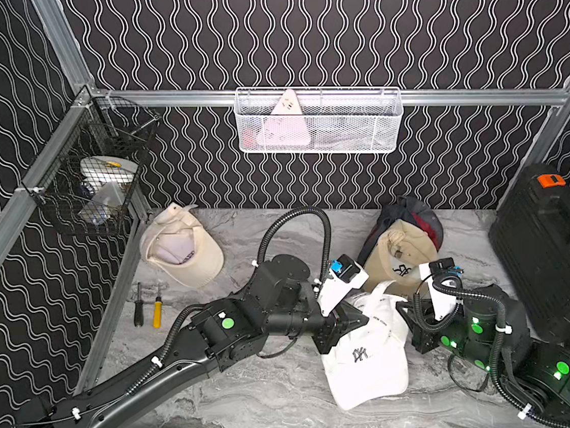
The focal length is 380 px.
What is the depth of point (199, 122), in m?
1.037
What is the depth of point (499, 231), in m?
1.076
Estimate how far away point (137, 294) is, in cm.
102.5
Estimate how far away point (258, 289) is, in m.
0.509
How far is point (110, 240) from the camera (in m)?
1.090
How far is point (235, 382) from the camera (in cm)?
88.7
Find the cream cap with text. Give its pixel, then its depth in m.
(174, 242), 1.138 m
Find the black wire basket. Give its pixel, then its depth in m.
(95, 169), 0.809 m
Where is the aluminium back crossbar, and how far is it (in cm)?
(101, 97), 92.7 cm
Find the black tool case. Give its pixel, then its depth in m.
(542, 235), 0.891 m
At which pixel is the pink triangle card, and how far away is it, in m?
(276, 131), 0.893 m
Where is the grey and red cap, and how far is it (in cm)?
(417, 212), 116.6 cm
